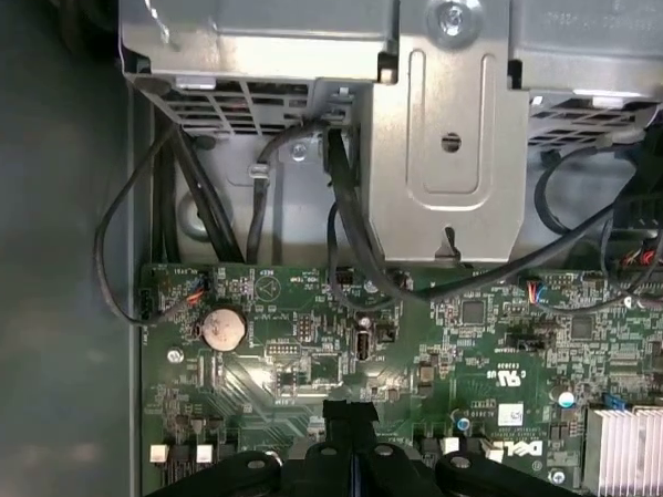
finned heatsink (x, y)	(630, 448)
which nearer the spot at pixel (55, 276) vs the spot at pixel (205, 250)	the spot at pixel (55, 276)
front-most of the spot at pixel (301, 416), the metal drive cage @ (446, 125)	the metal drive cage @ (446, 125)
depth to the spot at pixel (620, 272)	22.3 centimetres
